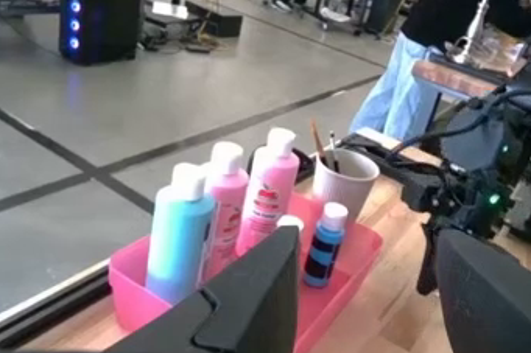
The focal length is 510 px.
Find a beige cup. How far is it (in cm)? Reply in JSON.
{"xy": [341, 188], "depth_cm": 62.4}
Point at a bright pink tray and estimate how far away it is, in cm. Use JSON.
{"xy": [140, 307], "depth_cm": 43.5}
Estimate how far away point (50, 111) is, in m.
2.70
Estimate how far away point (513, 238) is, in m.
0.81
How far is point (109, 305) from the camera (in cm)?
48.5
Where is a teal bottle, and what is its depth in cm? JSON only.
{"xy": [186, 206], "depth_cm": 42.4}
